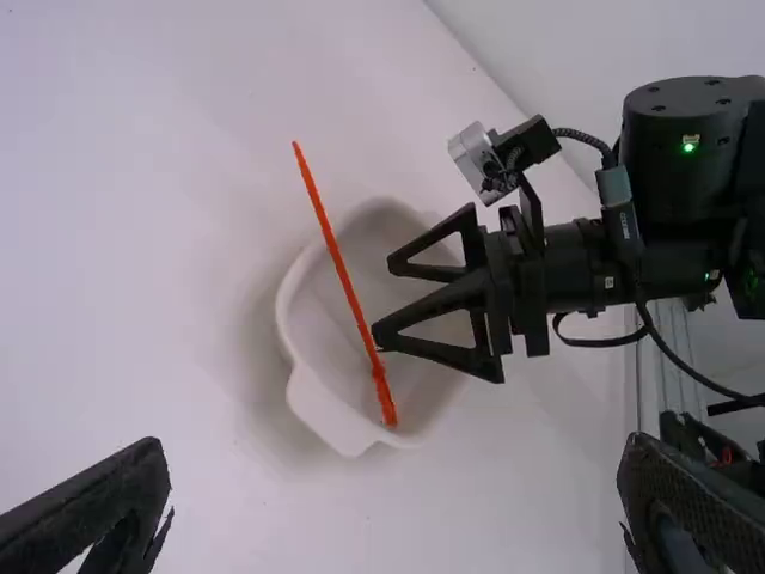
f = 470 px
- Left of the end effector or right of it, where's the white dish seen at x=305, y=370?
- For alignment with the white dish seen at x=305, y=370, the direction of travel is left.
- Tell me the along-axis distance from the gripper's tips to the white dish seen at x=305, y=370.
- Moving straight along its axis, the tool tip reaches the level of the white dish seen at x=305, y=370 after 145 mm.
